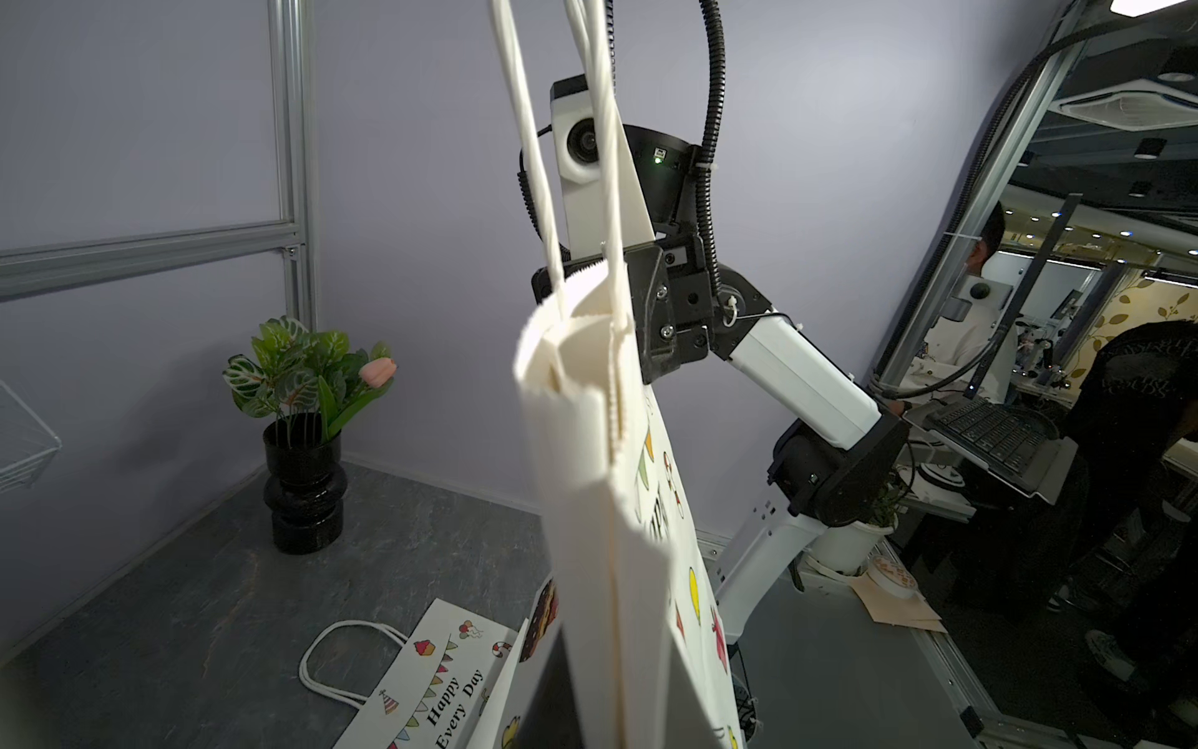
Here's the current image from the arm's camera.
Q: Any idea how far the bag located at column 422, row 708 is from the potted plant located at column 309, row 383?
A: about 0.412 metres
Q: What is the distance between the camera and the potted plant located at column 309, row 383?
A: about 0.577 metres
Q: How long is the black vase?
A: about 0.199 metres
Q: From the camera, how far is the bag located at column 422, row 708?
A: about 0.495 metres
